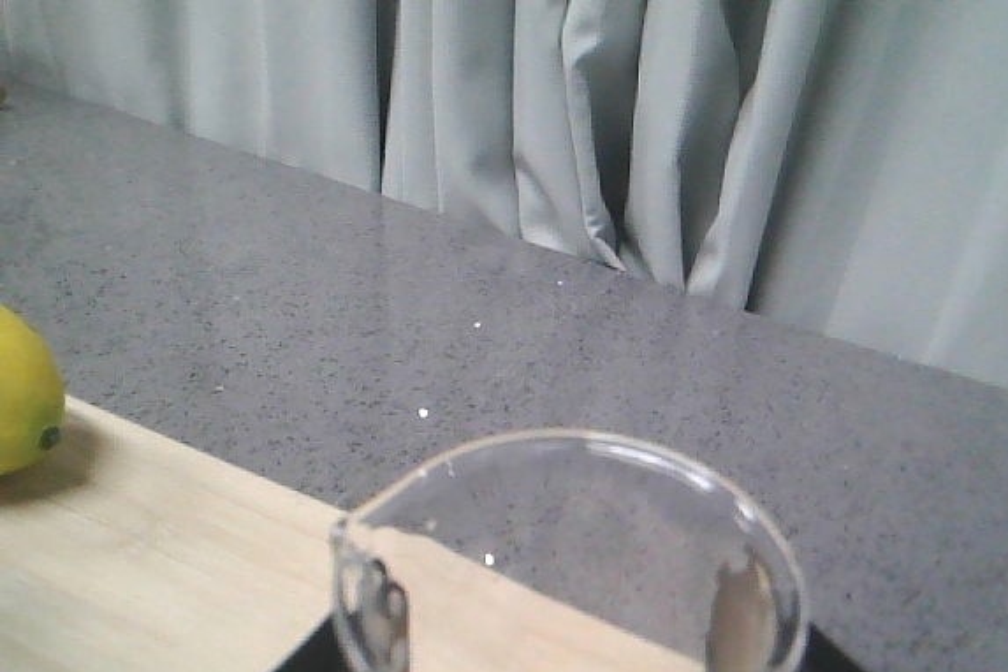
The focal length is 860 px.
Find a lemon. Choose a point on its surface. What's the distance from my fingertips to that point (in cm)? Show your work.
Where the fingertips would meet: pixel (574, 637), depth ≈ 11.7 cm
Lemon: pixel (16, 398), depth ≈ 27.6 cm
Ahead = object depth − fingertip depth = 27.6 − 11.7 = 15.9 cm
Right of the fingertips ≈ -17.6 cm
Down from the fingertips ≈ -3.3 cm
Straight-line distance = √(ahead² + right² + down²) = √(15.9² + (-17.6)² + (-3.3)²) = 23.9 cm
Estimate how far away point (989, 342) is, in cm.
50.6
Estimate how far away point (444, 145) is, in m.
0.59
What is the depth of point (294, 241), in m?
0.55
